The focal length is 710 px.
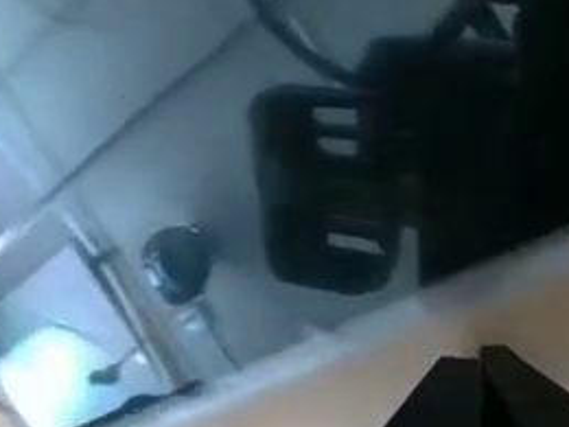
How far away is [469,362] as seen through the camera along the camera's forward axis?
0.092 meters

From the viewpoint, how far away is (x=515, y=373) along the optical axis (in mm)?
85

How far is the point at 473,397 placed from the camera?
0.270ft

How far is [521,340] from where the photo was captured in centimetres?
8.3

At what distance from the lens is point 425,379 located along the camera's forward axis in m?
0.088

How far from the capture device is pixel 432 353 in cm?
9.1
